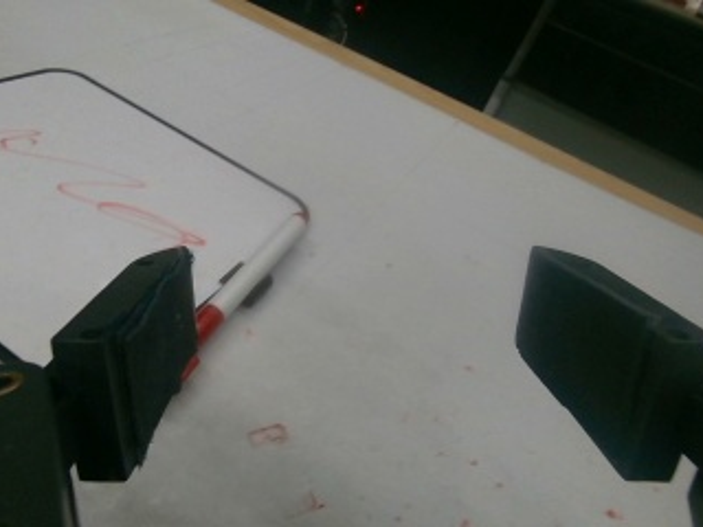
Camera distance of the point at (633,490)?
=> 20.6 cm
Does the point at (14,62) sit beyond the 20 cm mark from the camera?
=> yep
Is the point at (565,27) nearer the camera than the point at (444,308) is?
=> nope
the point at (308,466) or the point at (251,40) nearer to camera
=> the point at (308,466)
